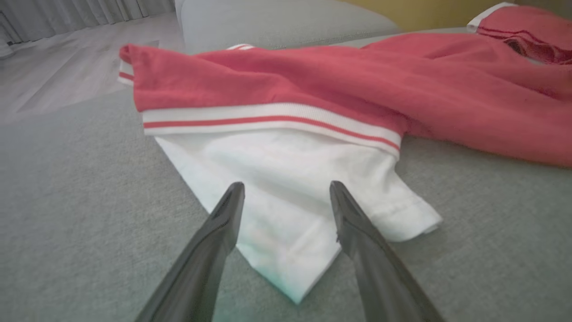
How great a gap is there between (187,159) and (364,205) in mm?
100

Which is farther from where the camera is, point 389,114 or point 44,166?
point 44,166

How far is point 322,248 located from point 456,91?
14.1cm

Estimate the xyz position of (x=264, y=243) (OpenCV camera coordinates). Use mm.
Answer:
(-10, 36, 105)

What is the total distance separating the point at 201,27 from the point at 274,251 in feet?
2.242

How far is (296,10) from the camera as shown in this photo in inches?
22.28

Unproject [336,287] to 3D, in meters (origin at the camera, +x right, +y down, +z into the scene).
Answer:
(0.023, 0.052, 0.096)

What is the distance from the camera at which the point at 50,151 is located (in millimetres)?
173

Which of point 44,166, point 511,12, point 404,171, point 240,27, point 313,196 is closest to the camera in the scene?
point 313,196

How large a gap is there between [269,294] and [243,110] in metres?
0.101

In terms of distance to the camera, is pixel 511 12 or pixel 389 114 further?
pixel 511 12

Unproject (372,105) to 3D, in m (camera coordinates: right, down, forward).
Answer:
(0.054, -0.040, 0.135)

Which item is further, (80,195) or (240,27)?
(240,27)

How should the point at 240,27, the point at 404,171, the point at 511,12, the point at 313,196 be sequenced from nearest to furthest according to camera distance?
the point at 313,196, the point at 404,171, the point at 511,12, the point at 240,27

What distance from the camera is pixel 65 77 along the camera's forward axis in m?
1.352

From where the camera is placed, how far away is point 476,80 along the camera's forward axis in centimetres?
15.8

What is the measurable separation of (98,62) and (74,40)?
1191mm

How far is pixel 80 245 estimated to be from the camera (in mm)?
112

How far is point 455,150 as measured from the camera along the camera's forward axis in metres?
0.145

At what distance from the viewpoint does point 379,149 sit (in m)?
0.125

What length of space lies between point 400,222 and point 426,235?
0.86 inches

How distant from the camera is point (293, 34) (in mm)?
485

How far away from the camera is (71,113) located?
0.225m
